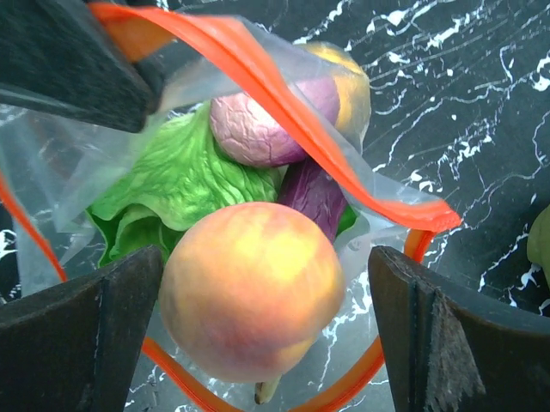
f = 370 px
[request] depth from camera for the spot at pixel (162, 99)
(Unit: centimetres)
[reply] 9.2 cm
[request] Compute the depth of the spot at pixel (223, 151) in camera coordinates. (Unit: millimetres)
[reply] 203 mm
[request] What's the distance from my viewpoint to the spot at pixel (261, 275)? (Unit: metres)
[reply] 0.124 m
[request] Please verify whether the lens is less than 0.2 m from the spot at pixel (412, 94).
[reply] no
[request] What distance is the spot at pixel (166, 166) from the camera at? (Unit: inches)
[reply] 8.2 in
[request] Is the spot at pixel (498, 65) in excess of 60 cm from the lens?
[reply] no
